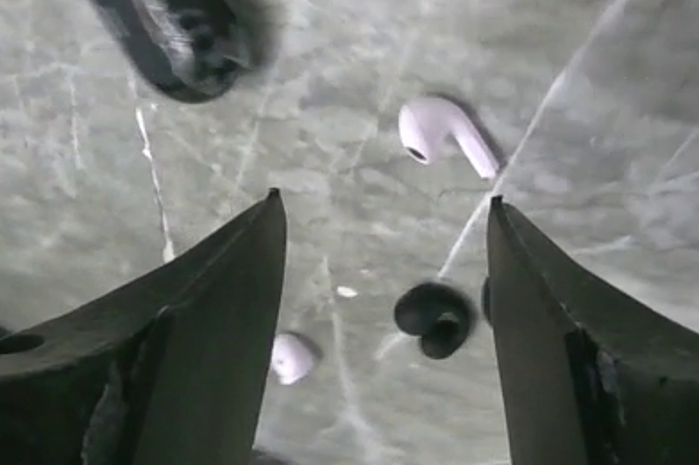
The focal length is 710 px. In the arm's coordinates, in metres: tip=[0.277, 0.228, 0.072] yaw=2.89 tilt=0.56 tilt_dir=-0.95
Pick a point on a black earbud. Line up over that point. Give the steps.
Black earbud: at (433, 312)
Spot straight below the gripper: (480, 104)
Gap right in the image ≈ -0.010 m
Gap up in the image ≈ -0.076 m
Image right, in the arm's axes = (cos(yaw), sin(yaw)) = (cos(2.89), sin(2.89)) = (-0.969, 0.249)
Image up, in the arm's axes = (-sin(yaw), cos(yaw)) = (-0.249, -0.969)
Move = gap right × image right + gap up × image up = -0.010 × (-0.969, 0.249) + (-0.076) × (-0.249, -0.969) = (0.029, 0.071) m
Goal = tip + move = (0.277, 0.228) + (0.029, 0.071) = (0.306, 0.299) m
Length of the move = √(0.029² + 0.071²) = 0.077 m
Lined up before the move (within 0.02 m)? 0.077 ≥ 0.02, so no
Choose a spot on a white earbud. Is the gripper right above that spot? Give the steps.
White earbud: at (428, 117)
Spot straight below the gripper: (480, 104)
Gap right in the image ≈ -0.015 m
Gap up in the image ≈ -0.006 m
Image right, in the arm's axes = (cos(yaw), sin(yaw)) = (cos(2.89), sin(2.89)) = (-0.969, 0.249)
Image up, in the arm's axes = (-sin(yaw), cos(yaw)) = (-0.249, -0.969)
Move = gap right × image right + gap up × image up = -0.015 × (-0.969, 0.249) + (-0.006) × (-0.249, -0.969) = (0.016, 0.002) m
Goal = tip + move = (0.277, 0.228) + (0.016, 0.002) = (0.293, 0.230) m
Length of the move = √(0.016² + 0.002²) = 0.016 m
Lined up (within 0.02 m)? 0.016 < 0.02, so yes
